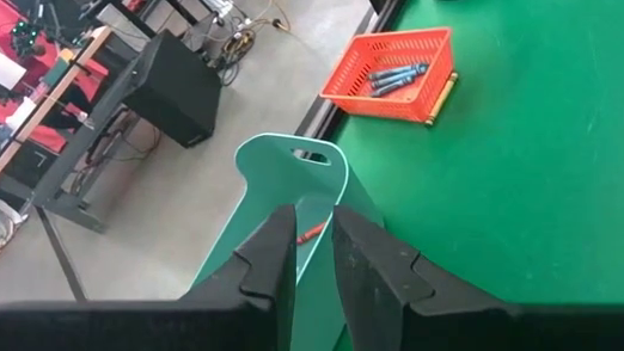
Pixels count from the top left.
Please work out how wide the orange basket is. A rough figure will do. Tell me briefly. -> About 16 cm across.
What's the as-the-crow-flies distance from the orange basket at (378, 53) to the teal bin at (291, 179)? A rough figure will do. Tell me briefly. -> The distance is about 23 cm.
